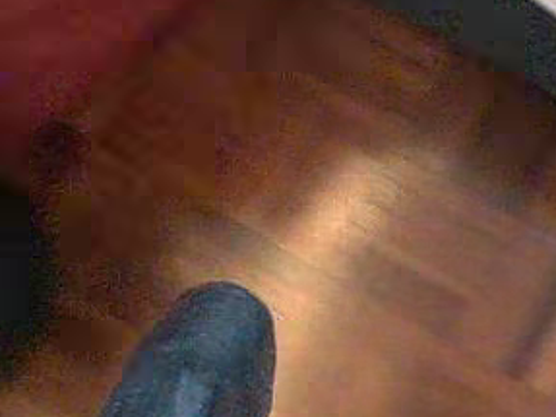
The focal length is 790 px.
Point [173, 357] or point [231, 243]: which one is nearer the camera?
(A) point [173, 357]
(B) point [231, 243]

A

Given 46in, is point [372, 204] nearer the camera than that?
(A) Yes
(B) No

A

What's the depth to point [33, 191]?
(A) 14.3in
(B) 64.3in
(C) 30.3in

C

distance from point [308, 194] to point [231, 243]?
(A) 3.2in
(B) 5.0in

A

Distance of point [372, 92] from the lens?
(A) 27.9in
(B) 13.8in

A

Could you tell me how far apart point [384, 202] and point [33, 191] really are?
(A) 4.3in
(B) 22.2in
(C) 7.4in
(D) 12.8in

D

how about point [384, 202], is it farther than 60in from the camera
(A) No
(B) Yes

A

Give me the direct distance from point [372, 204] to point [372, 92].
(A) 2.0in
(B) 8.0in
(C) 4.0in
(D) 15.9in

C

